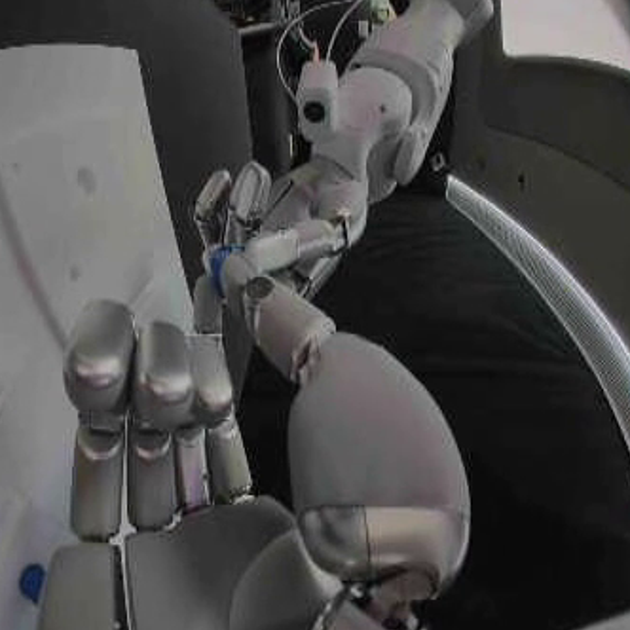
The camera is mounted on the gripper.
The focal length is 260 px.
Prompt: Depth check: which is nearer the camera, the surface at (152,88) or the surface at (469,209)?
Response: The surface at (152,88)

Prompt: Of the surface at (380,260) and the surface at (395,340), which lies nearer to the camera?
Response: The surface at (395,340)

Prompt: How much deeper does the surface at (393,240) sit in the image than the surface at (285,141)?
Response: 0.57 m

